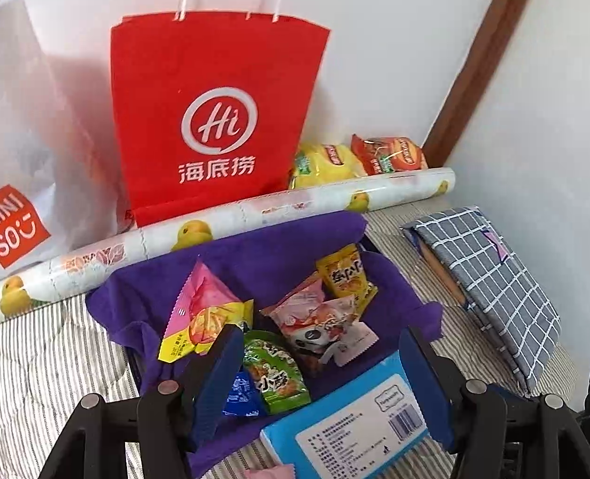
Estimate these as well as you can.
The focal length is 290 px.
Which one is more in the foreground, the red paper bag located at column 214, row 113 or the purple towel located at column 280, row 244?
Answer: red paper bag
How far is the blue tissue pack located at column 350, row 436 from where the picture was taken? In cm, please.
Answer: 19.0
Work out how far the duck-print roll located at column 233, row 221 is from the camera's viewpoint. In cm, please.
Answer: 33.6
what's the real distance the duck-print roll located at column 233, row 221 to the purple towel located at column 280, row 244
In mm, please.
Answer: 71
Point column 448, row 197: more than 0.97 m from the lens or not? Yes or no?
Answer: no
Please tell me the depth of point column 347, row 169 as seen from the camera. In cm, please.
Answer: 48.9
